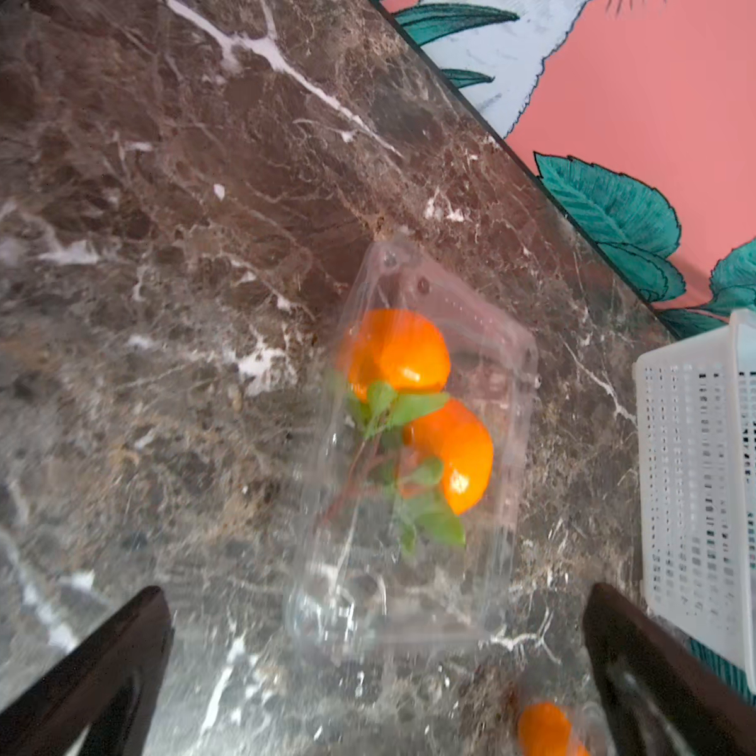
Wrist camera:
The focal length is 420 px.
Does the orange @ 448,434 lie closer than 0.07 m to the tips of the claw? no
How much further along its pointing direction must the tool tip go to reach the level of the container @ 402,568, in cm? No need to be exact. 13 cm
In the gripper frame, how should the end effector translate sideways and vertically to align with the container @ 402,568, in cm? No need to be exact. 2 cm to the right; 15 cm down
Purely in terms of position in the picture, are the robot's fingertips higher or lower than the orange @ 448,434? lower
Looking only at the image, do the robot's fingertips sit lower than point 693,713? no
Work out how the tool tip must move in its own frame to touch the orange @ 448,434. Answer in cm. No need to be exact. 4 cm to the right; 5 cm down; 13 cm forward
